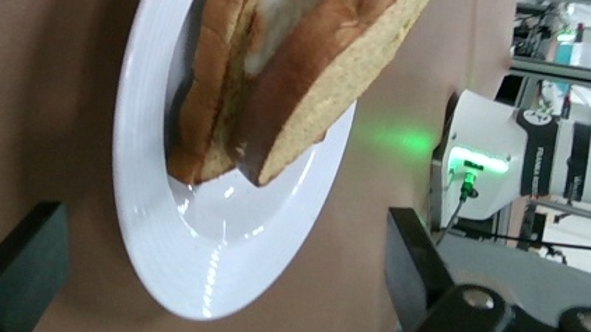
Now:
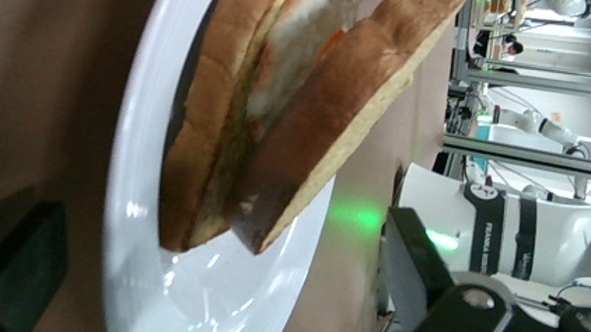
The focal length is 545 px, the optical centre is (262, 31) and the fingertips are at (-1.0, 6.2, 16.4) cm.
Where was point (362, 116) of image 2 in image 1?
[331, 77]
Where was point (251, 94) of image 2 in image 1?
[246, 56]
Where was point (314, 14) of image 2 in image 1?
out of view
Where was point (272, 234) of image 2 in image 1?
[267, 172]
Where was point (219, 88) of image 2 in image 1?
[217, 54]
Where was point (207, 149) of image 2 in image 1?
[211, 103]
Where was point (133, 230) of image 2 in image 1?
[143, 178]
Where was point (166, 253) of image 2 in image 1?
[183, 187]
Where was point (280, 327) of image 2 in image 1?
[298, 244]
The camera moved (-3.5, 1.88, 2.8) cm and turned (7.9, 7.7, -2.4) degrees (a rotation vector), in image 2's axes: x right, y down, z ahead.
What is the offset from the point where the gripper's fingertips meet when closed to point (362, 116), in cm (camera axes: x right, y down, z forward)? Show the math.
Match in image 1: (331, 77)
Lens distortion: small
Corrected for the turn = (331, 77) rotated by (-7.9, -7.7, 2.4) degrees = (254, 155)
Disparity in x = 254 - 362 = -108 px
Pixels from centre = 254 - 262 = -8 px
Depth = (focal length · move right - pixels from centre · move ahead) / disparity = (545 · (-3.5) - (-8) · 2.8) / (-108) = (-1907.5 - (-22.4)) / (-108) = -1885.1 / (-108) = 17.5 cm
Right of the camera = (x - centre x) · depth / focal length = (362 - 262) · 17.5 / 545 = 3.2 cm
Down from the camera = (y - centre y) · depth / focal length = (116 - 31) · 17.5 / 545 = 2.7 cm
Offset = (right, down, depth) - fingertips = (3.2, 2.7, 17.5) - (-1.0, 6.2, 16.4) = (4.2, -3.5, 1.1) cm
Would closing now pinch that exact spot? no
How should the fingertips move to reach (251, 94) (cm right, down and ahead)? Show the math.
Match in image 1: (246, 56)
Lens distortion: small
Corrected for the turn = (246, 56) rotated by (-7.9, -7.7, 2.4) degrees = (168, 131)
Disparity in x = 168 - 251 = -83 px
Pixels from centre = 168 - 262 = -94 px
Depth = (focal length · move right - pixels from centre · move ahead) / disparity = (545 · (-3.5) - (-94) · 2.8) / (-83) = (-1907.5 - (-263.2)) / (-83) = -1644.3 / (-83) = 19.8 cm
Right of the camera = (x - centre x) · depth / focal length = (251 - 262) · 19.8 / 545 = -0.4 cm
Down from the camera = (y - centre y) · depth / focal length = (94 - 31) · 19.8 / 545 = 2.3 cm
Offset = (right, down, depth) - fingertips = (-0.4, 2.3, 19.8) - (-1.0, 6.2, 16.4) = (0.6, -3.9, 3.4) cm
Would closing now pinch that exact spot? no
